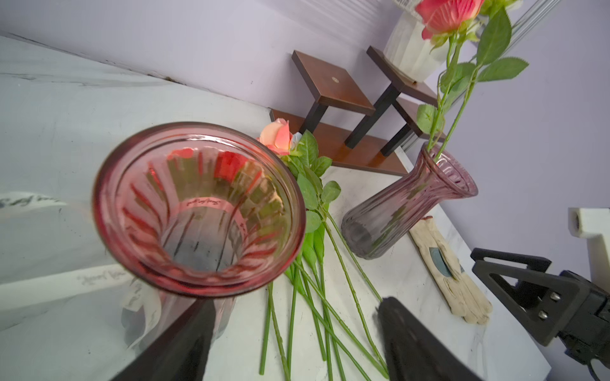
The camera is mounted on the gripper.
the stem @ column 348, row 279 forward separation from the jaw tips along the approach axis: 20.5 centimeters
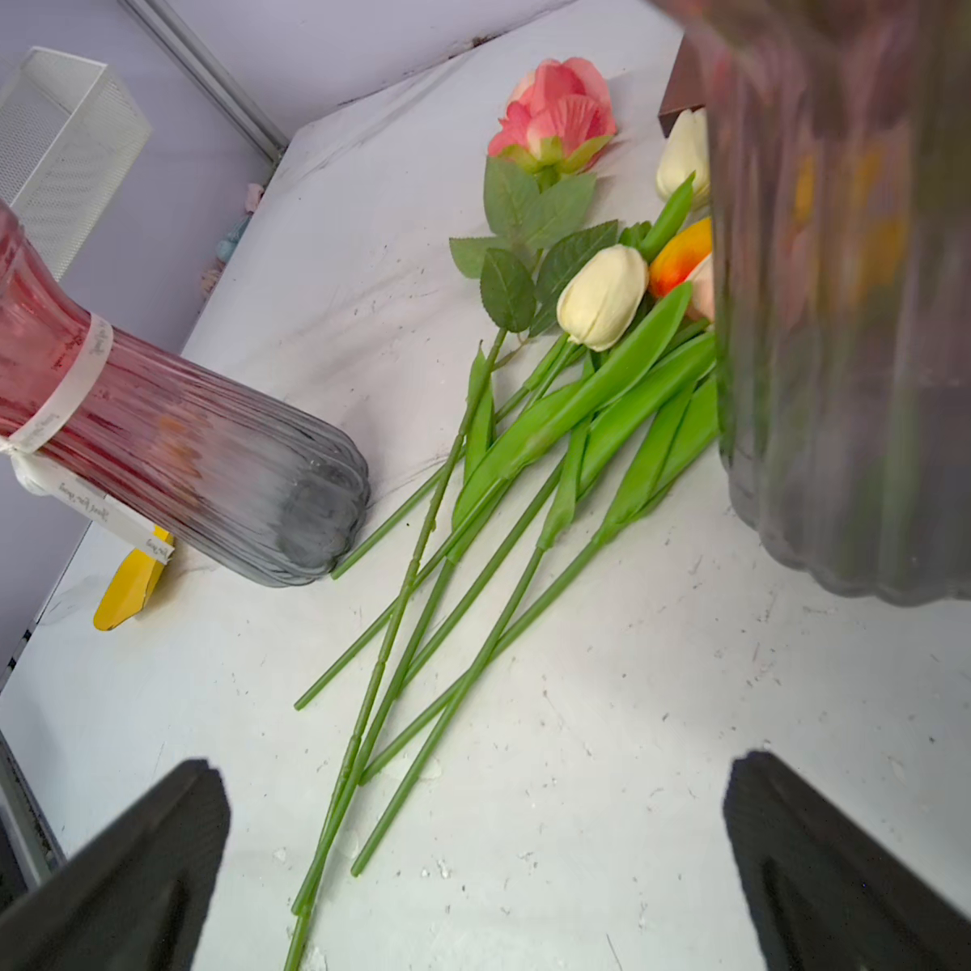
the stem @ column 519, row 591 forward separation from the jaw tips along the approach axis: 14.5 centimeters
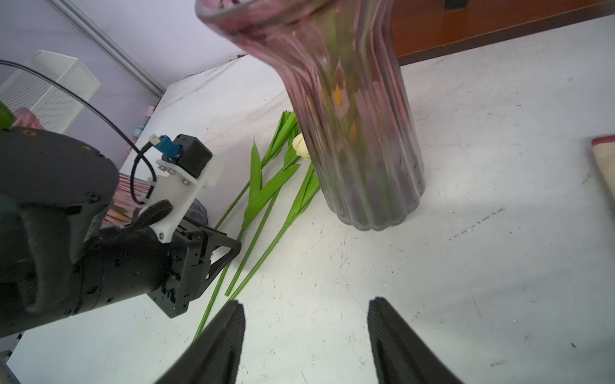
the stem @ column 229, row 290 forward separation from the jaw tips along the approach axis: 12.7 centimeters
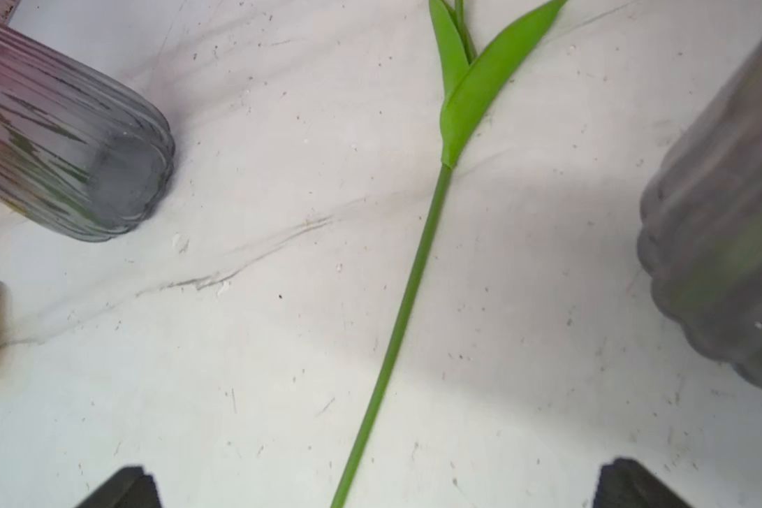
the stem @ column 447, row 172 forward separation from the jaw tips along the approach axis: 17.2 centimeters
